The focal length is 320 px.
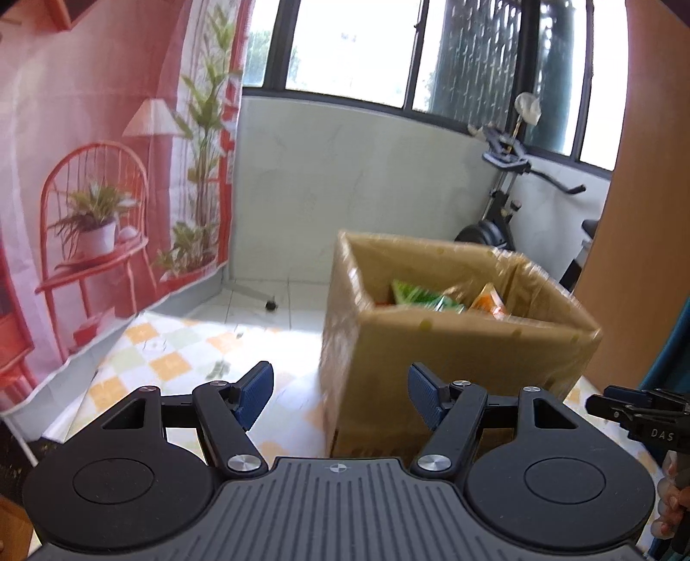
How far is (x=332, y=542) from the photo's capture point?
0.040 metres

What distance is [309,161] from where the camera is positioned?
1.543m

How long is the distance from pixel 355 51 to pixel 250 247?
49.74 inches

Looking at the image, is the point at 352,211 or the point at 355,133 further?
the point at 352,211

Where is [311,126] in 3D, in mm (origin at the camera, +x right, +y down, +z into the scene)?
(-149, -832, 1461)

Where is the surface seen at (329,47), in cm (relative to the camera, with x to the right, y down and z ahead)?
(-6.1, -133.2, 138.3)

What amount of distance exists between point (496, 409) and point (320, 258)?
5.686ft

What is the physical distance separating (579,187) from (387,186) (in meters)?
0.997

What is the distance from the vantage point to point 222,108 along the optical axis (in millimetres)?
1086

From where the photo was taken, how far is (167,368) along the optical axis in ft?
1.375

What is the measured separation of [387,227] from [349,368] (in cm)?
159.8

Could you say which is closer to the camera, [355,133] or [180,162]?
[180,162]

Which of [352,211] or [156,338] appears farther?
[352,211]

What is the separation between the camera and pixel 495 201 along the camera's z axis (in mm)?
1397

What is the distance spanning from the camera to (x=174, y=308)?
1.223m

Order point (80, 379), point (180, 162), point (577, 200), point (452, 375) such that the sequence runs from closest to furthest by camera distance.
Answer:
point (452, 375)
point (80, 379)
point (180, 162)
point (577, 200)

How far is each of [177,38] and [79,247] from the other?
28.99 inches

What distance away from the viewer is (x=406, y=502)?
0.159 feet

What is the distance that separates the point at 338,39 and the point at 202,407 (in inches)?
75.28

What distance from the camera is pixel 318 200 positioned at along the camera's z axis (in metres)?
1.646

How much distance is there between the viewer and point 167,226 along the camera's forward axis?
3.373 ft

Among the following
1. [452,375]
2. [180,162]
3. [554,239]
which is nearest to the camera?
[452,375]

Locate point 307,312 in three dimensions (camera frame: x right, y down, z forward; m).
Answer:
(-0.164, 0.100, 1.563)
